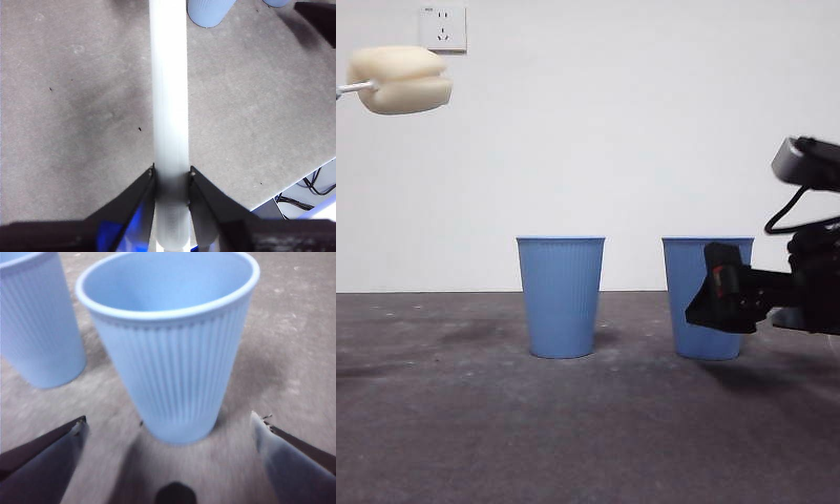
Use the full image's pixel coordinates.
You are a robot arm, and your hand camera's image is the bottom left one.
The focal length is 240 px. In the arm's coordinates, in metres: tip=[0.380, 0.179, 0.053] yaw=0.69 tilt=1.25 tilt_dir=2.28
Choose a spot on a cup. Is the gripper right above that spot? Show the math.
Cup: pixel (171, 351)
Going straight down, the gripper lands at: (171, 422)
Gap right in the picture ≈ 0.002 m
Gap up in the picture ≈ -0.009 m (measured parallel to the ground, though from here the point appears above the landing spot)
Picture right, in the arm's axes = (cos(yaw), sin(yaw)) = (cos(0.69), sin(0.69)) = (0.771, 0.637)
Picture up, in the arm's axes = (-sin(yaw), cos(yaw)) = (-0.637, 0.771)
Move = gap right · picture right + gap up · picture up = 0.002 · (0.771, 0.637) + (-0.009) · (-0.637, 0.771) = (0.007, -0.006) m
New position = tip + move = (0.380, 0.179) + (0.007, -0.006) = (0.387, 0.173) m
Distance to move = √(0.007² + (-0.006)²) = 0.009 m
Lined up (within 0.02 m)? 0.009 < 0.02, so yes
